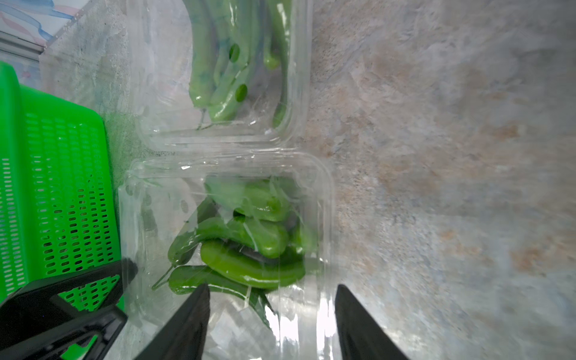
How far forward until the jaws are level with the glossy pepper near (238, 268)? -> Looking down the gripper's axis, the fingertips are behind the glossy pepper near (238, 268) by 1.6 inches.
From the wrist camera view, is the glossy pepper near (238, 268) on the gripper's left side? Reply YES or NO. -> YES
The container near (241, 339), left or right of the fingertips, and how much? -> To line the gripper up with the container near (241, 339), it needs to move 1.4 inches to the left.
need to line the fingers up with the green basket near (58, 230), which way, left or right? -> With the gripper as reference, the green basket near (58, 230) sits to the left.
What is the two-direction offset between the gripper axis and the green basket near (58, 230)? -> To center the green basket near (58, 230) on the tool axis, the gripper moves 10.4 inches to the left and 2.9 inches down.
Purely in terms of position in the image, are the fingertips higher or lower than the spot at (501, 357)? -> In the image, the fingertips appear higher than the spot at (501, 357).
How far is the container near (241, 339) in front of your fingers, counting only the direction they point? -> The forward offset of the container near (241, 339) from the gripper's fingertips along the gripper's axis is 2.0 inches.
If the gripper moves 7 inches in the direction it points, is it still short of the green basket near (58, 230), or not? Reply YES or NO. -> NO
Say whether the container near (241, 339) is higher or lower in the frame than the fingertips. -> The container near (241, 339) is lower in the frame.
